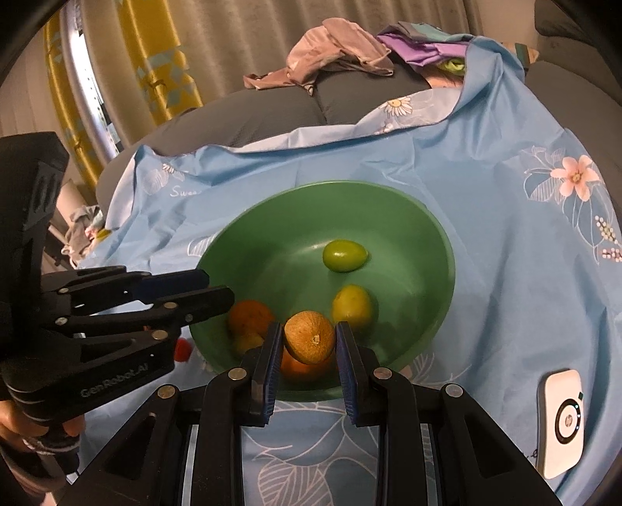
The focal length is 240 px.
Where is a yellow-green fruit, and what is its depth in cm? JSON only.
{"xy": [342, 255], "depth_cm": 23.7}
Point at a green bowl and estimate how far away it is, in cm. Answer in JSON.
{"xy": [266, 255], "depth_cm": 26.5}
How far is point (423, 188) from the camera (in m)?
0.331
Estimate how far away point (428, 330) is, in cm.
11.4
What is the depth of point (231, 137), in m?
0.489
